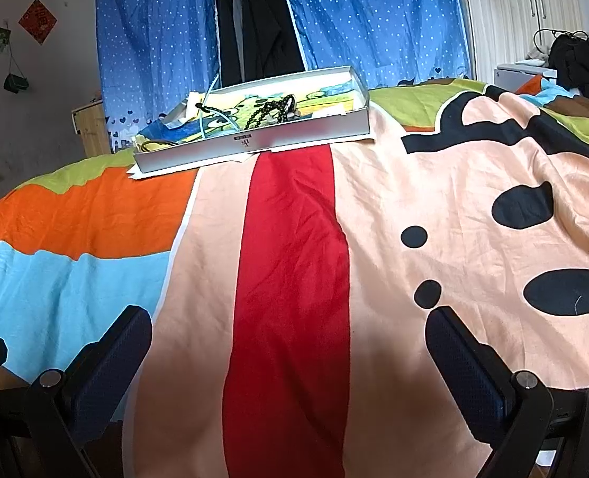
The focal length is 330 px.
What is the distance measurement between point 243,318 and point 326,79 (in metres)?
0.481

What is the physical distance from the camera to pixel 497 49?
3.258 feet

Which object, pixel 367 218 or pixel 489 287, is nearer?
pixel 489 287

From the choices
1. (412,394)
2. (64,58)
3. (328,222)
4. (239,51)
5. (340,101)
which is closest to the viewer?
(412,394)

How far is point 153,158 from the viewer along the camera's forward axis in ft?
1.436

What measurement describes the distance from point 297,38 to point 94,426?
1317 millimetres

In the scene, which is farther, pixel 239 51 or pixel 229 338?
pixel 239 51

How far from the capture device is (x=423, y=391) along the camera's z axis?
0.189 meters

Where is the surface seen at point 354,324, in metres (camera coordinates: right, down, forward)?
(0.044, 0.063, 0.232)

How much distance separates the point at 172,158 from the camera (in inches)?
17.14

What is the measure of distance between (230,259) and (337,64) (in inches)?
42.51

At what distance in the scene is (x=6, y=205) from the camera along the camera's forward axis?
520mm

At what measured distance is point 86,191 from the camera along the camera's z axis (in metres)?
0.515

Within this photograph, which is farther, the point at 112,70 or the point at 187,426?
the point at 112,70

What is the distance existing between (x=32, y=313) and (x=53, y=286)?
0.059 metres

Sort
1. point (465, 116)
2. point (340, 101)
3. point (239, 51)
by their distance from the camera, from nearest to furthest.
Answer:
point (465, 116) < point (340, 101) < point (239, 51)

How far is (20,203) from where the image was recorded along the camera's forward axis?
1.717 feet

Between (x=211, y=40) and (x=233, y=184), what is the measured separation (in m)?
1.063

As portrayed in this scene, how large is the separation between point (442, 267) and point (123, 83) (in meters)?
1.540

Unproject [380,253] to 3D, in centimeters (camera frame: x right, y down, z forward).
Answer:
(8.5, 1.5, 31.7)

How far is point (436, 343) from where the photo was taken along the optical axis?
0.101 m

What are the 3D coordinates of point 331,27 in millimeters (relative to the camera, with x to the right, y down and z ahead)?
(151, -818, 1065)

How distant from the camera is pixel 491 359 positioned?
7.4cm
